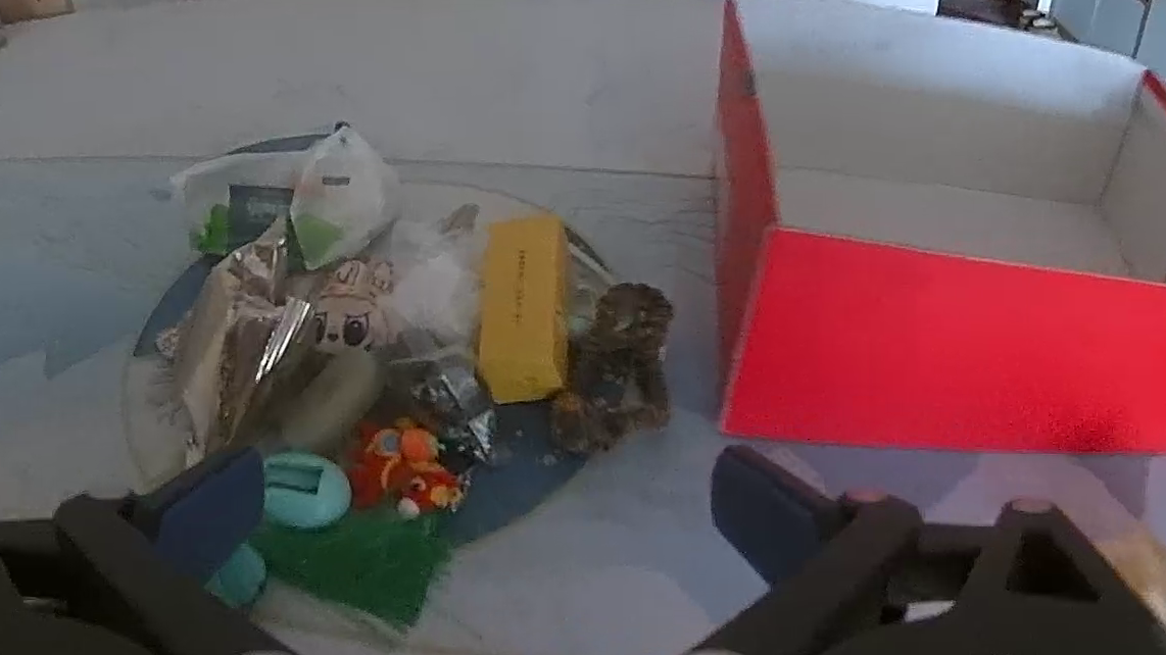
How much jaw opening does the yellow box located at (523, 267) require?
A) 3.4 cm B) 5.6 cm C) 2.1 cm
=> A
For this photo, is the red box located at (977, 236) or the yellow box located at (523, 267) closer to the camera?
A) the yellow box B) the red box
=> A
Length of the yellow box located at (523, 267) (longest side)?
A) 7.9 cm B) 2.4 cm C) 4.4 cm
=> A
